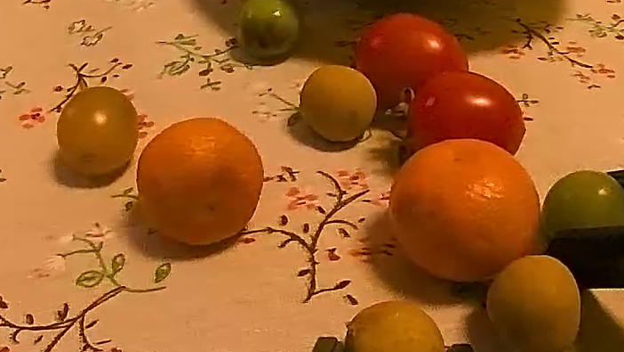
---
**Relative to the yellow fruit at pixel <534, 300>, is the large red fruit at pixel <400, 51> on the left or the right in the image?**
left

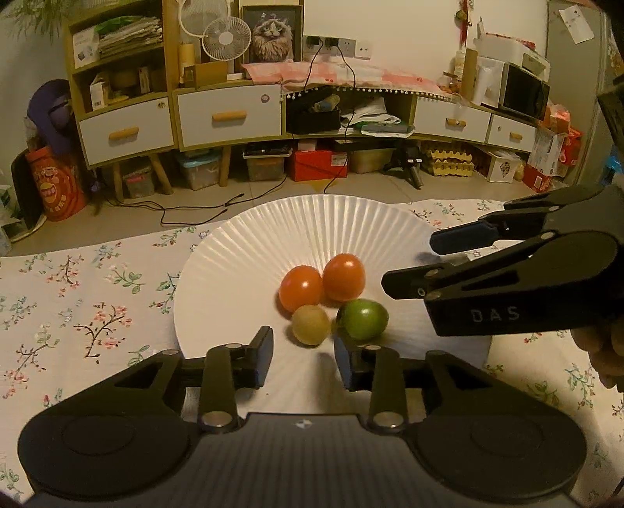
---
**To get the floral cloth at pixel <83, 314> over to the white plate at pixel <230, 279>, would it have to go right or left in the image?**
right

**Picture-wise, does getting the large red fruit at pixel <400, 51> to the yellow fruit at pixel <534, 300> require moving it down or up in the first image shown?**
down

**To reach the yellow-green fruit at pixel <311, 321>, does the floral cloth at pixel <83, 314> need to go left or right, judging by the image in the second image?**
right

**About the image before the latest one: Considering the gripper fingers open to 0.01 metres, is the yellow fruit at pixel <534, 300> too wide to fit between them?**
yes

